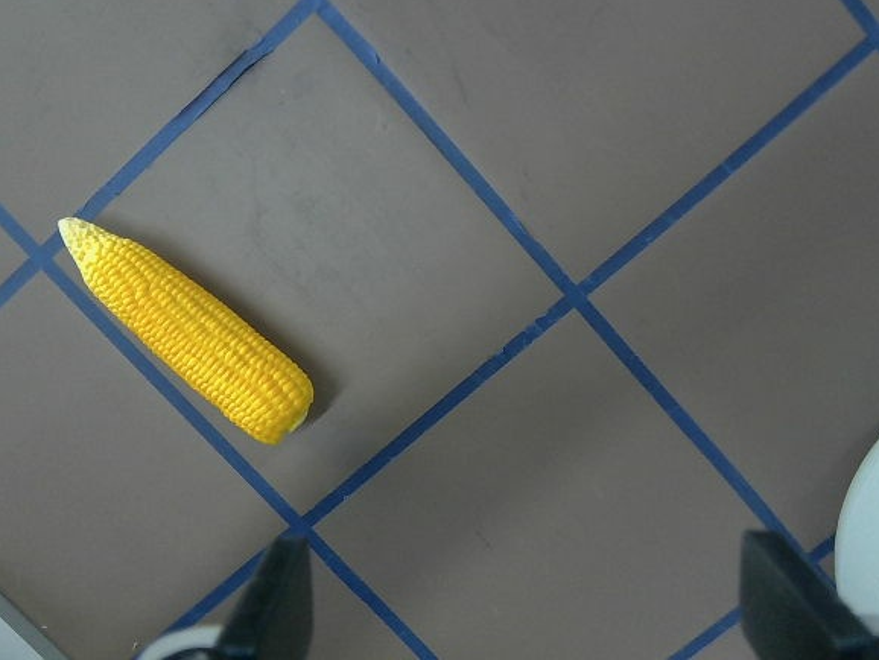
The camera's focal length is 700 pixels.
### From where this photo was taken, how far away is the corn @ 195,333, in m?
Maybe 0.403 meters.

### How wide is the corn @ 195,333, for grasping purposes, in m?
0.046 meters

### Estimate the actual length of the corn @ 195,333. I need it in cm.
18.5 centimeters, roughly.

